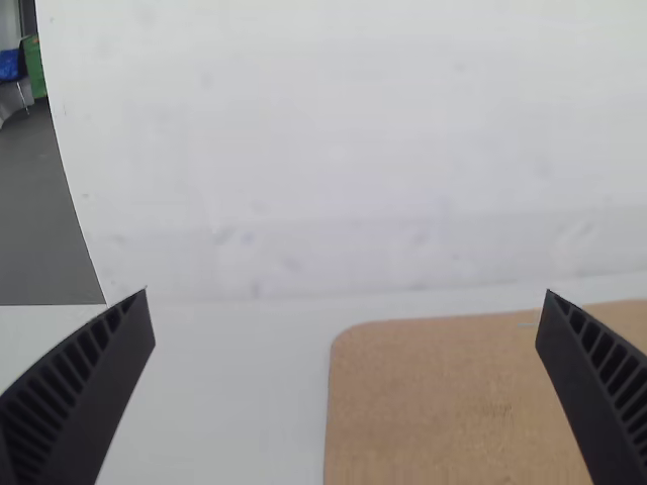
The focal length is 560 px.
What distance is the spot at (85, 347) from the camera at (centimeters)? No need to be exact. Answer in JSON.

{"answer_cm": 10}

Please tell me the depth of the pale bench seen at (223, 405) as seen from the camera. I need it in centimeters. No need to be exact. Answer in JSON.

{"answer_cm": 41}

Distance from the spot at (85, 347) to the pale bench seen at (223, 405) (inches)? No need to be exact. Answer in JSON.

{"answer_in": 13}

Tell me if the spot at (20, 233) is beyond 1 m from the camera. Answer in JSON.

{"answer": true}

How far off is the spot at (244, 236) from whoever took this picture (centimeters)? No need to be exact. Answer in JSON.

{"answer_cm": 83}

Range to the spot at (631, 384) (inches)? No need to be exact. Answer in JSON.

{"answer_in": 4}

